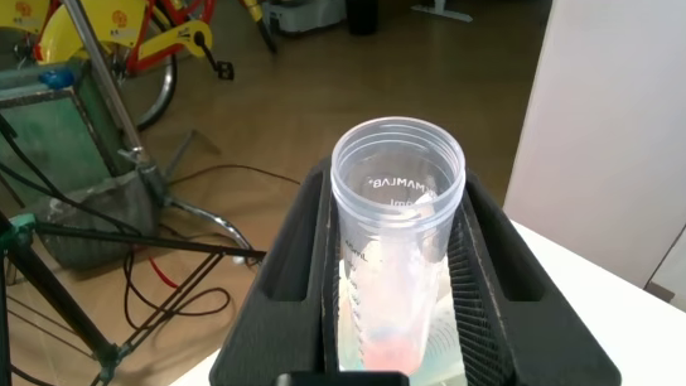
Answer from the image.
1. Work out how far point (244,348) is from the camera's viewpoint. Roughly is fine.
Around 70 mm.
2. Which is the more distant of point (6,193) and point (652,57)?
Point (6,193).
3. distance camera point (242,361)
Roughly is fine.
Around 68 mm.
